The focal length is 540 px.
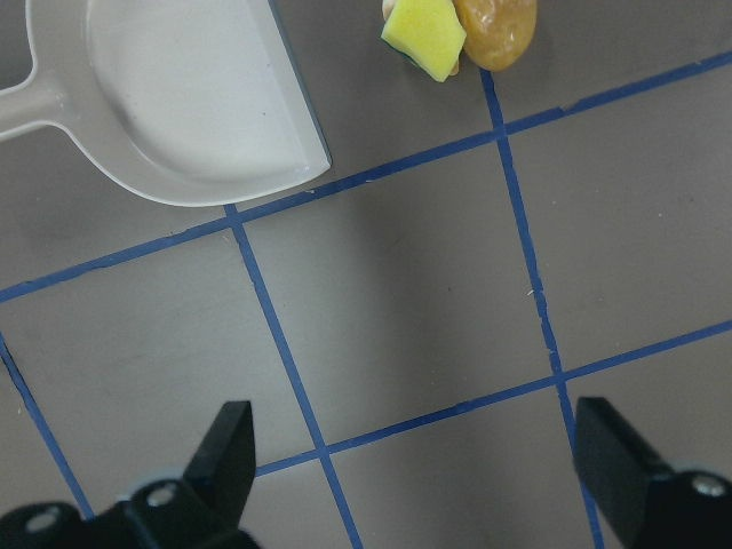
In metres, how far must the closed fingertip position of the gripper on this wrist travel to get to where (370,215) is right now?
0.320

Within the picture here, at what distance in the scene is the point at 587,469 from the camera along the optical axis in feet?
0.439

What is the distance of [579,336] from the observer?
1.647 ft

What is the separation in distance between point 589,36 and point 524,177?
0.126 metres

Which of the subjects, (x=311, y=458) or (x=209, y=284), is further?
(x=311, y=458)

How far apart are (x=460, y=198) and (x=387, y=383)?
7.27 inches

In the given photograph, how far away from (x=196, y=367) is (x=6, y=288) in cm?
17.7

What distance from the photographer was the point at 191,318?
0.481m

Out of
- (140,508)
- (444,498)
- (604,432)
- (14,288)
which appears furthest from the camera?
(444,498)

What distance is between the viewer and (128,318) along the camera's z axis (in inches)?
18.82

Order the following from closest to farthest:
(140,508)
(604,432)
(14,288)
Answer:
(140,508) → (604,432) → (14,288)

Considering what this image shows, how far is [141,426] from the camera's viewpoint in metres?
0.503

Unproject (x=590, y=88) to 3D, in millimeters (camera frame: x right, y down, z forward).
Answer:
(182, -156, 451)

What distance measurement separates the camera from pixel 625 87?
452 millimetres

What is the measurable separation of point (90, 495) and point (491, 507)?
1.296ft

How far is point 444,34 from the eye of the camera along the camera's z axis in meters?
0.389

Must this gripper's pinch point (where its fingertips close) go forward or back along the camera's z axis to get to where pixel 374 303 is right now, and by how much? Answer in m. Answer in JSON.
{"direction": "forward", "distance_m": 0.326}

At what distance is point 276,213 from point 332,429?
212mm

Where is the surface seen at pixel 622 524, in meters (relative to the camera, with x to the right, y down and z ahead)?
(0.052, 0.053, 0.111)

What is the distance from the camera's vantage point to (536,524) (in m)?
0.548

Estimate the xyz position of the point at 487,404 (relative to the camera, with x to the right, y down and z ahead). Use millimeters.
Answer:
(108, 126, 514)

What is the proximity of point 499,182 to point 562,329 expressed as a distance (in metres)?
0.152

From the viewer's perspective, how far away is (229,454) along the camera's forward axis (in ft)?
0.391

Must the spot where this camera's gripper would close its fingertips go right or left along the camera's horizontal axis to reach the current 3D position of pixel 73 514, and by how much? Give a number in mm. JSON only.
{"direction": "left", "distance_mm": 65}

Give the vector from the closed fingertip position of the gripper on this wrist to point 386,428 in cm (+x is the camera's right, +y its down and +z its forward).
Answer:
(-0.1, 11.1, 35.5)
